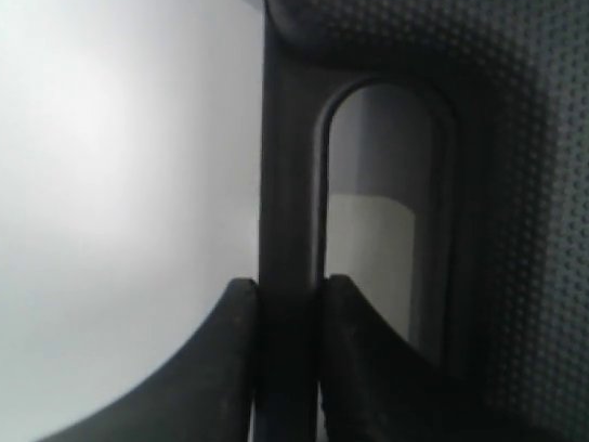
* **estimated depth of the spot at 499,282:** 9.2 centimeters
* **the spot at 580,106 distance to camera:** 8.5 centimeters
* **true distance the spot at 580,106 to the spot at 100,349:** 13.6 centimeters
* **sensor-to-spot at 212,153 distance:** 14.5 centimeters
